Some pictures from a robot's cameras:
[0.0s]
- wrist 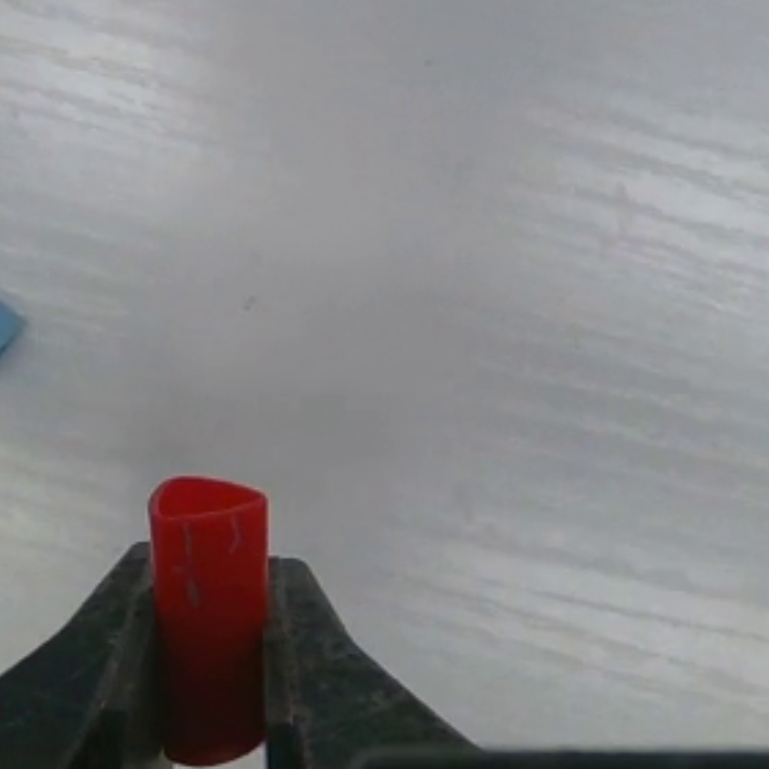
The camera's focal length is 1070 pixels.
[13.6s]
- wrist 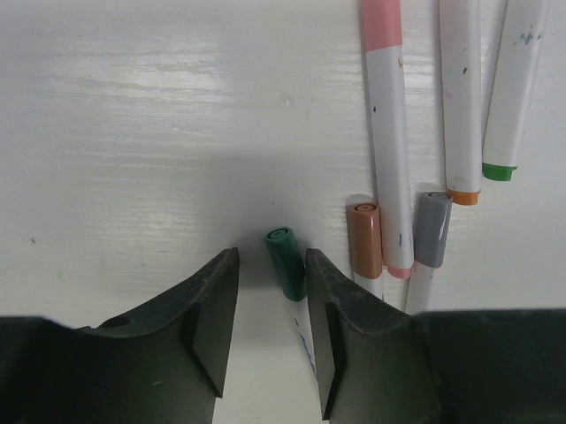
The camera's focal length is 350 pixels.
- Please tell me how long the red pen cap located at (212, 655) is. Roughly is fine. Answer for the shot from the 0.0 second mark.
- 32 mm
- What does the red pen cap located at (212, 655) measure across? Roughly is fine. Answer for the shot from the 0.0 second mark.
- 12 mm
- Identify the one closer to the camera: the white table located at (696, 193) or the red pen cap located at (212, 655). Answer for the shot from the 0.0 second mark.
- the red pen cap
